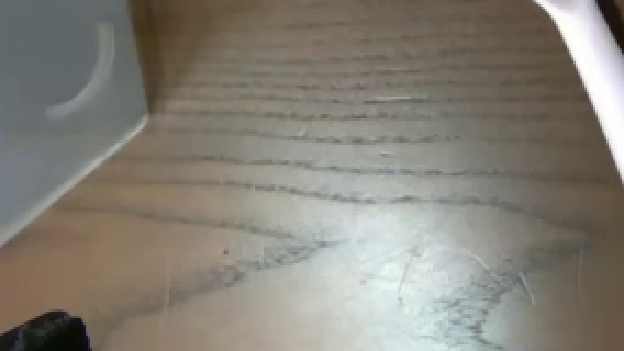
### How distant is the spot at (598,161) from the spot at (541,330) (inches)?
2.4 inches

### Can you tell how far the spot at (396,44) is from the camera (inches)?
8.2 inches

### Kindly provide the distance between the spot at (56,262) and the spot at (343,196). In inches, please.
4.3 inches

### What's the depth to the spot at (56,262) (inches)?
10.7 inches

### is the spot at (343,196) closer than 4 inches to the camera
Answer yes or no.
no

